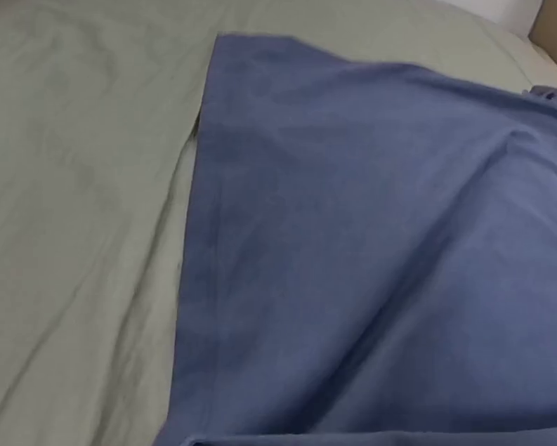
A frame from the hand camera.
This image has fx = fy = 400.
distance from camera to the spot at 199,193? 25.3 centimeters.
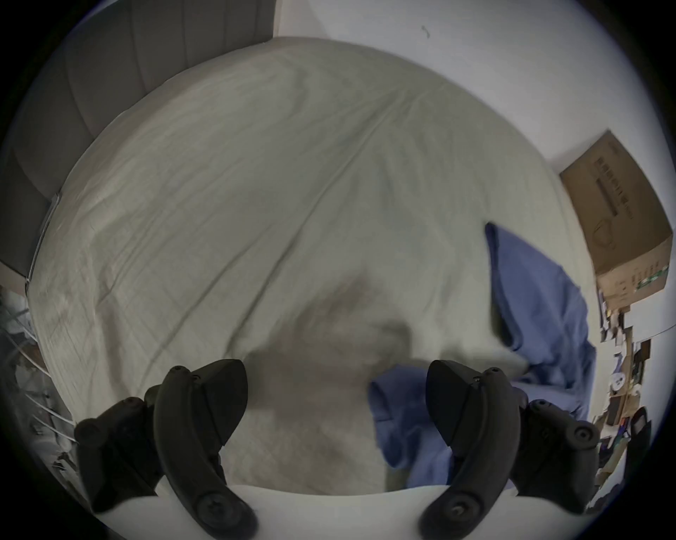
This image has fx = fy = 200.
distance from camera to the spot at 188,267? 10.8 centimeters.
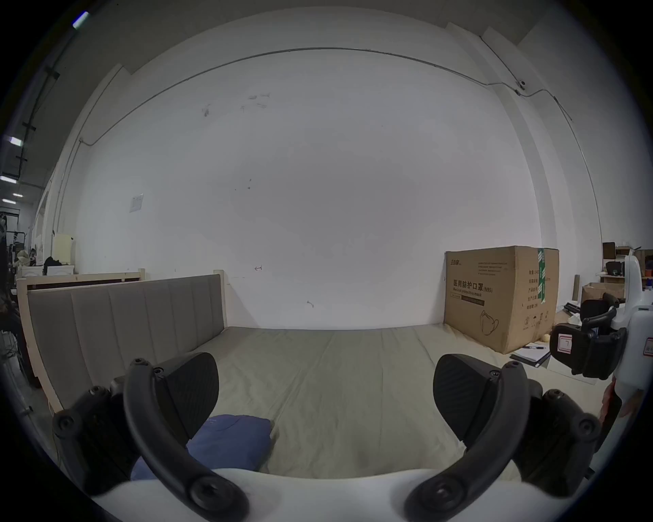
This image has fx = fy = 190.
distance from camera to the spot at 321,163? 118.8 centimeters.
